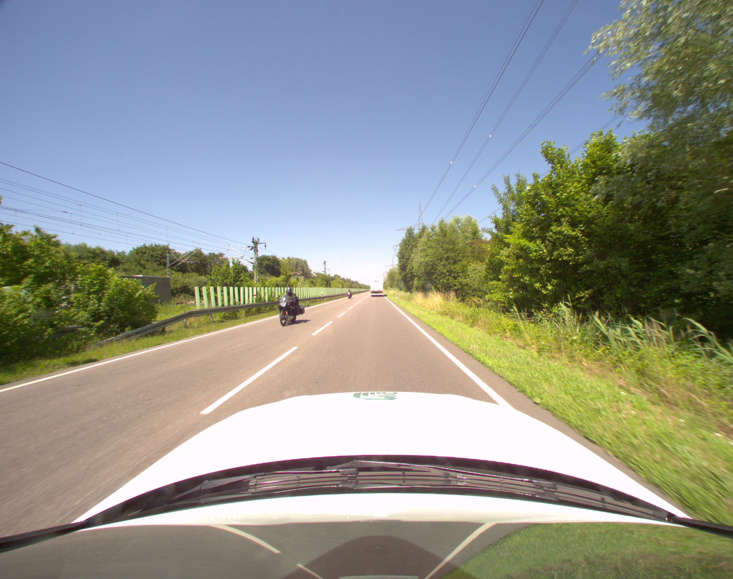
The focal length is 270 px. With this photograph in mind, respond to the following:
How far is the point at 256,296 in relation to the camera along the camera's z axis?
70.1 feet

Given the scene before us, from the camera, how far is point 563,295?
10190 mm

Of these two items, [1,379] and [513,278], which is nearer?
[1,379]

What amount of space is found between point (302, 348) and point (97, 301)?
8648mm

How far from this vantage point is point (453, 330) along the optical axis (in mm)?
8963

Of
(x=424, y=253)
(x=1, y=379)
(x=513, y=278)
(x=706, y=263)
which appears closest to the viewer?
(x=1, y=379)

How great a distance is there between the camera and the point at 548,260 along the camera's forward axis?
9957 mm

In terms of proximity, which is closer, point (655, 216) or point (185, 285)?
point (655, 216)

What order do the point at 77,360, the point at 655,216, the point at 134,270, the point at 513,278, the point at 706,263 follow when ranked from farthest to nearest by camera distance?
the point at 134,270
the point at 513,278
the point at 655,216
the point at 77,360
the point at 706,263

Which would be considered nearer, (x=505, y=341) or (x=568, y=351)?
(x=568, y=351)

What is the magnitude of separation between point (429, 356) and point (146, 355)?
6919mm

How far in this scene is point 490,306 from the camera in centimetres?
1536

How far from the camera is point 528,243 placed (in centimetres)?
994

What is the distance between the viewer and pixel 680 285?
228 inches

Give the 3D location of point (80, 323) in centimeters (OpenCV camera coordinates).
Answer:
(-1004, 121, 945)

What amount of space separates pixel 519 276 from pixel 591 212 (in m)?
3.71

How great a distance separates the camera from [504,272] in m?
12.8

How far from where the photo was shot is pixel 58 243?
10.4 m

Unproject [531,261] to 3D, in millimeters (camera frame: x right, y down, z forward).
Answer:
(6279, -1015, 10775)

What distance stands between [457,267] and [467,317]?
1245 centimetres

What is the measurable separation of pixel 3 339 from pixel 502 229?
19552mm

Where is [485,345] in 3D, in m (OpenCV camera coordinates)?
(2.75, 1.38, 6.65)

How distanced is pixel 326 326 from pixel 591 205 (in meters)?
10.4
